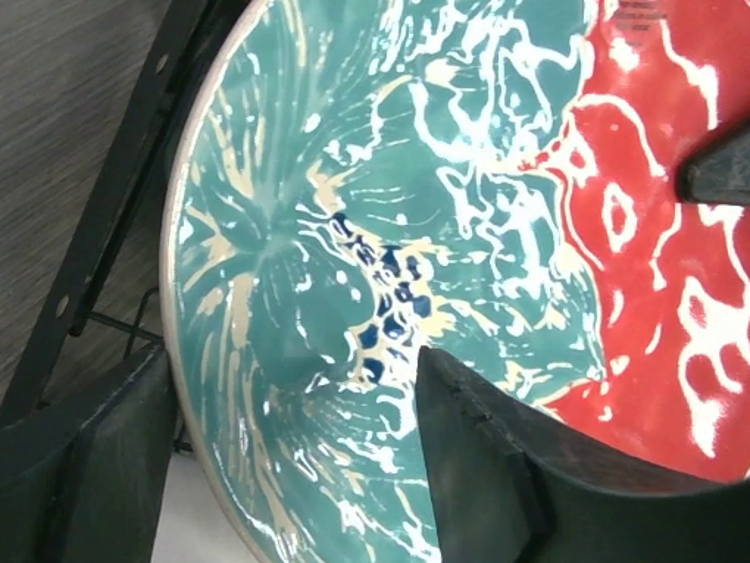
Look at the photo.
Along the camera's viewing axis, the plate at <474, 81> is 17.2 cm out.
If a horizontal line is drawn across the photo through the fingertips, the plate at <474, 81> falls above it.
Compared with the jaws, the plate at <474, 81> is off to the right.
